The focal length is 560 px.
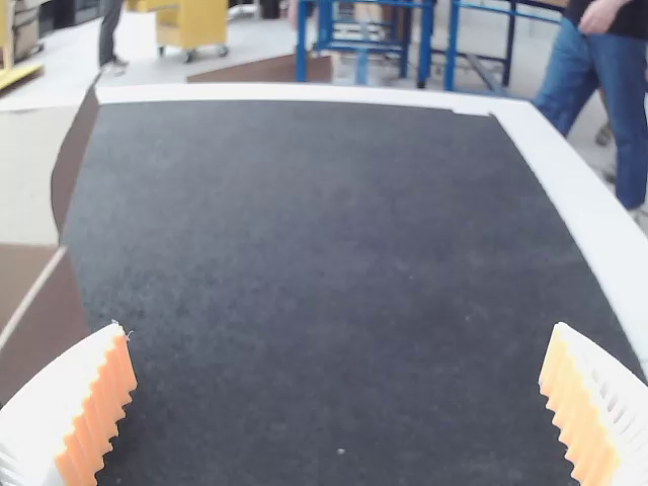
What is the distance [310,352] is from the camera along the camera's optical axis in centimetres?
39.5

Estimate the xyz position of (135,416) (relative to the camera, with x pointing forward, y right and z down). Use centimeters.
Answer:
(33.0, -12.8, 10.5)

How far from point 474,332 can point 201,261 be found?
0.246 metres

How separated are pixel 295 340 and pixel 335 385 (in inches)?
2.15

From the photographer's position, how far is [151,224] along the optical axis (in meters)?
0.551

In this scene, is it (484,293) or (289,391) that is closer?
(289,391)

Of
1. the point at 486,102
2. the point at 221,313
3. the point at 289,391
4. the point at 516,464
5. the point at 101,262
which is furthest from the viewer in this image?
the point at 486,102

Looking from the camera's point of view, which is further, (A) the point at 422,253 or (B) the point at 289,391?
(A) the point at 422,253

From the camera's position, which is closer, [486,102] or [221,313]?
[221,313]

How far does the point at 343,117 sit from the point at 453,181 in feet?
0.906

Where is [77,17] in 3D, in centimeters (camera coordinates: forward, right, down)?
(649.0, -364.2, -340.9)

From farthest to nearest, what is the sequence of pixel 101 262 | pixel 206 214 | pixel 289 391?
pixel 206 214 > pixel 101 262 > pixel 289 391

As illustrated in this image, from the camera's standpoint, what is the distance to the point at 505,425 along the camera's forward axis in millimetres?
334

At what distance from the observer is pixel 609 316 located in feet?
1.442

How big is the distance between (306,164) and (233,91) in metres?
0.409

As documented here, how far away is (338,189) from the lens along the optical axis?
2.072 ft

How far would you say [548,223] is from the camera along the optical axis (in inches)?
23.17

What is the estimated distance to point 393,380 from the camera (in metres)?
0.373

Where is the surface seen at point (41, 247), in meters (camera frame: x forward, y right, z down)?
(0.330, -0.196, -0.005)

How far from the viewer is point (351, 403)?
0.353 metres

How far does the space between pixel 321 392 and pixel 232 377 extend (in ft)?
0.204

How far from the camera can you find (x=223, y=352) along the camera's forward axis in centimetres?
39.1
